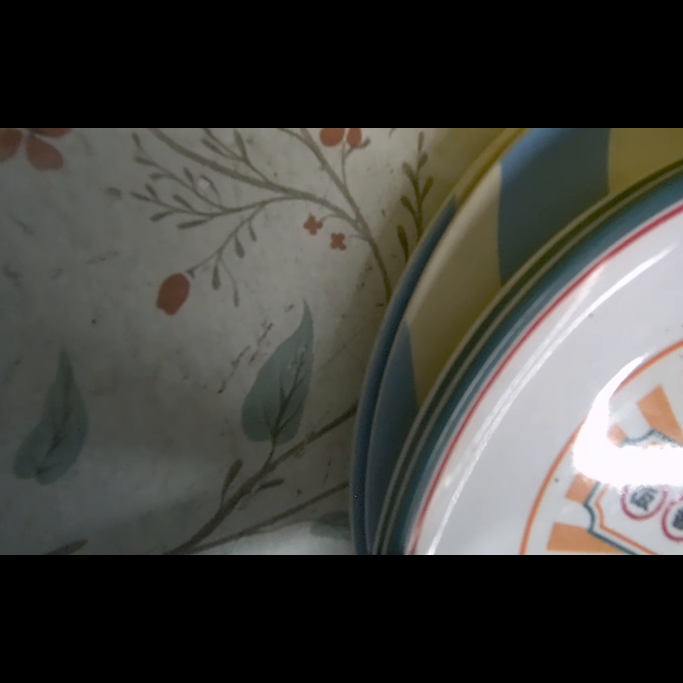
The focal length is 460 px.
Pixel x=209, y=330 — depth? 104mm
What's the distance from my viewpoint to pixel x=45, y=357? 98mm
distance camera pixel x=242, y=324 106mm
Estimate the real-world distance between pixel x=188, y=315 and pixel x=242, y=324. 11mm
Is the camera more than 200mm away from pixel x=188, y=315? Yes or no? No
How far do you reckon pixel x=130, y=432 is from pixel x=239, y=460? 24mm
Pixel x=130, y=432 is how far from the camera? 105mm
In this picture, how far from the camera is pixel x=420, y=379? 102mm
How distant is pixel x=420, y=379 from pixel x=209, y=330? 47mm
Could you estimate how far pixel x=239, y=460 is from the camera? 112mm
